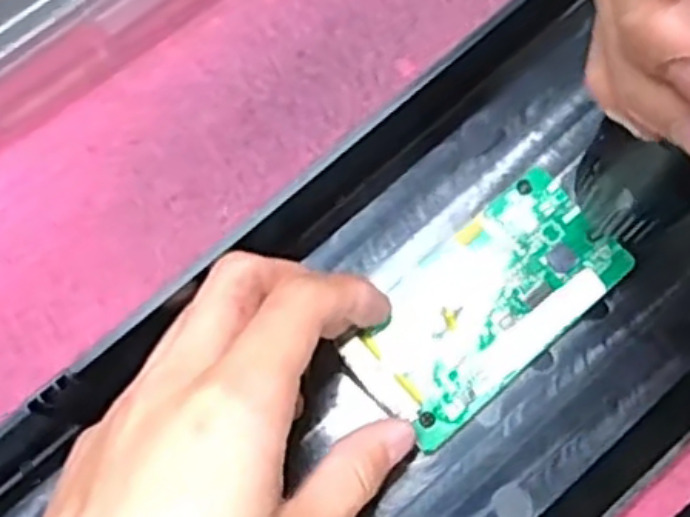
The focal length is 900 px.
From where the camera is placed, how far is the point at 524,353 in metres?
0.29

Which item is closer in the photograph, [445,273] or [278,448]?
[278,448]

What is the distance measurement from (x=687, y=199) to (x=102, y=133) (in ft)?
0.68

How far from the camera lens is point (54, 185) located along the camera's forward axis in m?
0.33

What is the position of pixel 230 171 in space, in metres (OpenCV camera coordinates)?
(-0.042, -0.032, 0.328)

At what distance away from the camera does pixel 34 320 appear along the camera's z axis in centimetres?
31.4

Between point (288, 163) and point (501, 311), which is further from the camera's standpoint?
point (288, 163)

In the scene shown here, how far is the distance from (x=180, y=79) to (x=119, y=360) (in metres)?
0.12

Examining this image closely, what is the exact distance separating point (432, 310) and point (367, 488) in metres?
0.07

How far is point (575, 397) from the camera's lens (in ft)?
0.96

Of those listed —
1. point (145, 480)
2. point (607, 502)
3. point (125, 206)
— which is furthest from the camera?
point (125, 206)

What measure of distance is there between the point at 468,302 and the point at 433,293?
12 millimetres

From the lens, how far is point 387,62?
33.5 centimetres

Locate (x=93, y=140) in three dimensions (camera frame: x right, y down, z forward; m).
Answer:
(-0.092, -0.043, 0.331)

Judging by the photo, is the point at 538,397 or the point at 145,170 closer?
the point at 538,397

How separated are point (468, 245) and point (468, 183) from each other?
0.98 inches

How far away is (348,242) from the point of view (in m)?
0.31

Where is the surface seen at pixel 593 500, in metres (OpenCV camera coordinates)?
(0.080, 0.078, 0.286)

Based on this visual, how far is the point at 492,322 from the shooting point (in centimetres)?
29.7

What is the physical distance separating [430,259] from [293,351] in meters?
0.08

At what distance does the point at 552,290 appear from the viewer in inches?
11.74

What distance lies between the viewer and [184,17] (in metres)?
0.34

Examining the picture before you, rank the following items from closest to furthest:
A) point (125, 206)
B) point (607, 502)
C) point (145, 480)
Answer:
point (145, 480)
point (607, 502)
point (125, 206)
